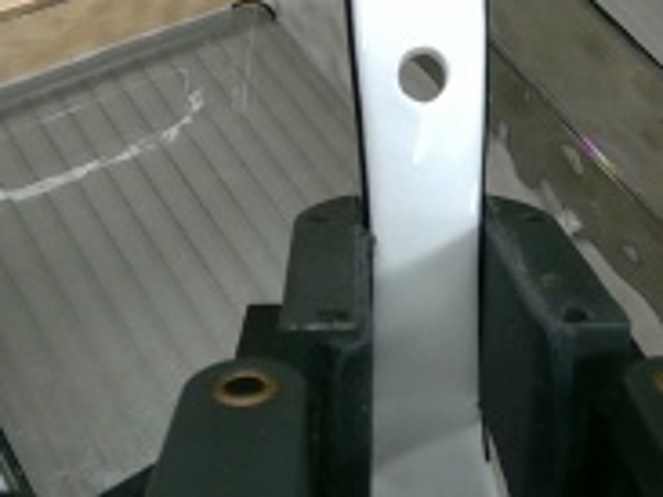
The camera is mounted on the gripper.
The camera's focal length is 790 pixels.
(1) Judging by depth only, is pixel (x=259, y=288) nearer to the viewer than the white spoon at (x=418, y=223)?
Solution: Nope.
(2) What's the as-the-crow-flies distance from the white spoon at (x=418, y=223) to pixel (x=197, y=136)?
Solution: Around 19.1 centimeters.
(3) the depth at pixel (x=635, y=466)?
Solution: Roughly 6.5 centimeters.
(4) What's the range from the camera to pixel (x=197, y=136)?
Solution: I'd estimate 27.1 centimeters.
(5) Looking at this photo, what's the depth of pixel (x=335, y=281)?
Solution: 8.2 centimeters or so.
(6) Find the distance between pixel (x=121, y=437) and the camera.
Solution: Around 21.7 centimeters.
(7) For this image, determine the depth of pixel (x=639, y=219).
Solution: It's about 19.3 centimeters away.
